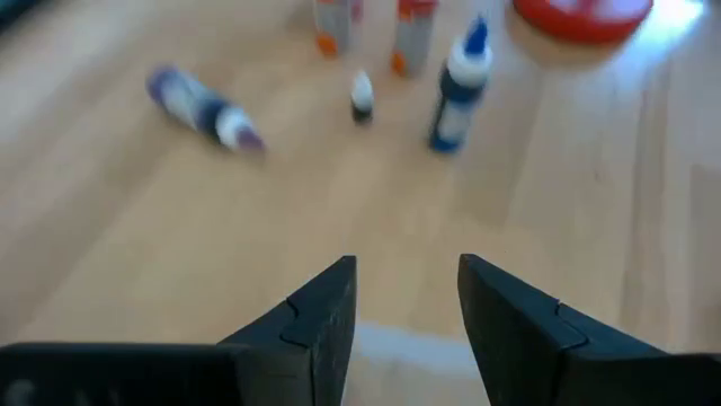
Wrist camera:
- What's the grasp width for the purple bottle at (186,99)?
- Approximately 34 mm.
- What's the distance to the purple bottle at (186,99) from the camera position?
- Approximately 299 mm.
- Could you check which is nearer to the camera, the white cap at (362,95) or the small blue bottle at (464,77)?
- The small blue bottle.
